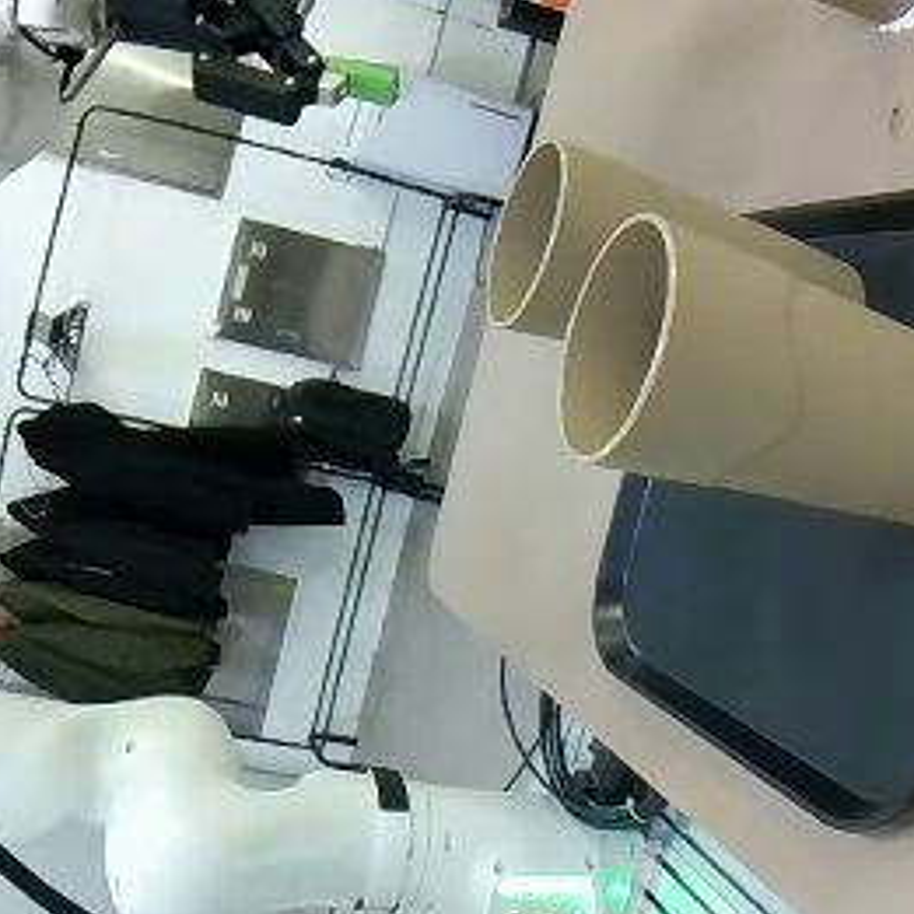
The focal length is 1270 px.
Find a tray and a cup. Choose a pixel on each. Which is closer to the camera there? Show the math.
Tray: at (814, 639), depth ~ 55.0 cm
Cup: at (719, 372), depth ~ 38.3 cm
Compare the depths: 38.3 < 55.0
Closer to the camera: cup
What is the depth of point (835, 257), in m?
0.58
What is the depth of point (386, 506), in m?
4.33
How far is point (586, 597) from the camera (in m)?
0.80
